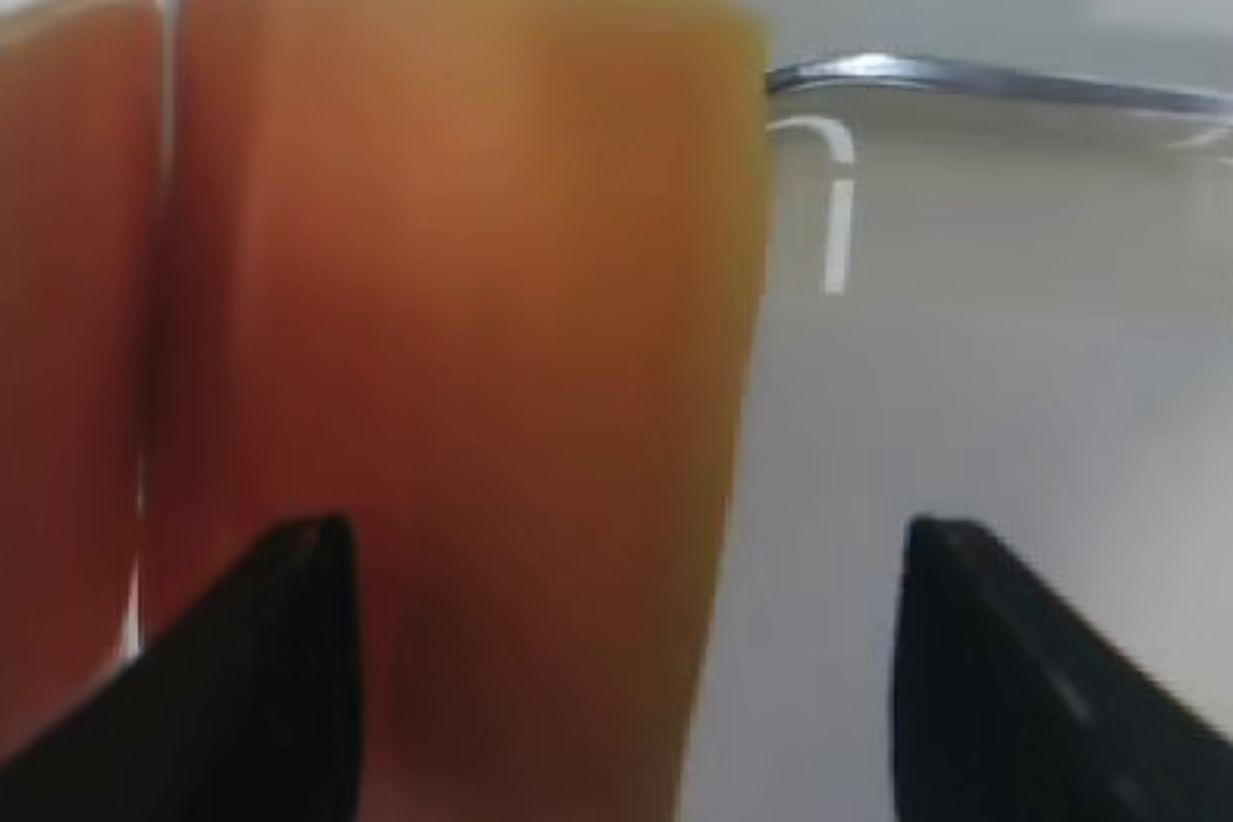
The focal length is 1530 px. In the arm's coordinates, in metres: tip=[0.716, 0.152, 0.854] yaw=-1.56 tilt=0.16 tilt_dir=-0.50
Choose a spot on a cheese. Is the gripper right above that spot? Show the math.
Cheese: pixel (443, 453)
Spot straight below the gripper: (631, 579)
Offset right in the image: about -0.015 m
Offset up in the image: about 0.013 m
Image right, in the arm's axes = (cos(yaw), sin(yaw)) = (cos(-1.56), sin(-1.56)) = (0.011, -1.000)
Image up, in the arm's axes = (-sin(yaw), cos(yaw)) = (1.000, 0.011)
Move = offset right * image right + offset up * image up = -0.015 * (0.011, -1.000) + 0.013 * (1.000, 0.011) = (0.013, 0.015) m
New position = tip + move = (0.716, 0.152) + (0.013, 0.015) = (0.729, 0.167) m
Length of the move = sqrt(0.013^2 + 0.015^2) = 0.01985 m
Lined up (within 0.02 m)? 0.01985 < 0.02, so yes
